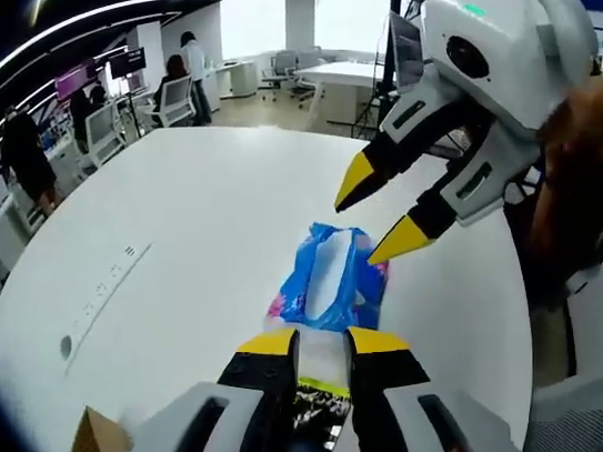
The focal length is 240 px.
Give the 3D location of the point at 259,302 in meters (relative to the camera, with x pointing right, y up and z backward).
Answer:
(-0.048, -0.085, -0.251)

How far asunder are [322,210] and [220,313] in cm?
20.8

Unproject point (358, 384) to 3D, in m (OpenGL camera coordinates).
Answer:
(0.018, -0.055, -0.066)

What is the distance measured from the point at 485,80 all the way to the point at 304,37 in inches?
198.01

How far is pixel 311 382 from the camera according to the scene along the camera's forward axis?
182 millimetres

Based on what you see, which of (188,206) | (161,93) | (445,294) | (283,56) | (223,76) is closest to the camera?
(445,294)

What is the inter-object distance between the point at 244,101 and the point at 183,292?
4.526 meters

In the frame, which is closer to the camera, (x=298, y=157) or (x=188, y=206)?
(x=188, y=206)

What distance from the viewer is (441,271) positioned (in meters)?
0.257

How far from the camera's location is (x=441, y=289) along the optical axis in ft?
0.787

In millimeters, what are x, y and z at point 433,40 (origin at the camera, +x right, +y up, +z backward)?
(63, 94, -75)

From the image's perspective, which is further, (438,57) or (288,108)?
(288,108)

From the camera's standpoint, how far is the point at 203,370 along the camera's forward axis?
0.193 m

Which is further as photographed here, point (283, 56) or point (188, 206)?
point (283, 56)

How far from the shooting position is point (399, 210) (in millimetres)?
345

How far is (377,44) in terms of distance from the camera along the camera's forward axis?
10.055ft

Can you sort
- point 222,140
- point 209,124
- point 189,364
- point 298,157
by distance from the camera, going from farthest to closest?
point 209,124, point 222,140, point 298,157, point 189,364

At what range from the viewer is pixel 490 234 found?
0.292 meters

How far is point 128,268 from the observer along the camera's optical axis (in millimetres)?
291

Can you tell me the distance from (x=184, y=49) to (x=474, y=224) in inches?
132.39

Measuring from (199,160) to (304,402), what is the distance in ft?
1.742

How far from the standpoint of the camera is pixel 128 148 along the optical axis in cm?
70.2

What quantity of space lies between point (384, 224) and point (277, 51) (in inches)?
196.27
